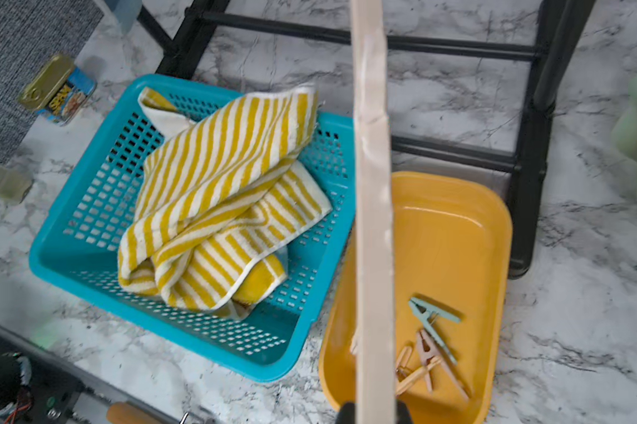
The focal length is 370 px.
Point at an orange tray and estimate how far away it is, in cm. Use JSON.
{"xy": [449, 216], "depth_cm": 45.8}
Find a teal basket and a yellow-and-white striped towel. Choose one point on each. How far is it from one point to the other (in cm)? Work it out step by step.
Teal basket: pixel (44, 262), depth ≈ 42.7 cm
Yellow-and-white striped towel: pixel (223, 180), depth ≈ 39.5 cm
Gap across the image ≈ 23.5 cm
Depth gap = 42.7 − 39.5 = 3.2 cm
Distance = √(gap across the image² + depth gap²) = √(23.5² + 3.2²) = 23.7 cm
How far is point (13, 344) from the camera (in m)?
0.501
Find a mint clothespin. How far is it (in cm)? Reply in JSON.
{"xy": [438, 335], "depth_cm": 40.9}
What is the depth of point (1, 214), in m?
0.589
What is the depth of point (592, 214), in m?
0.438
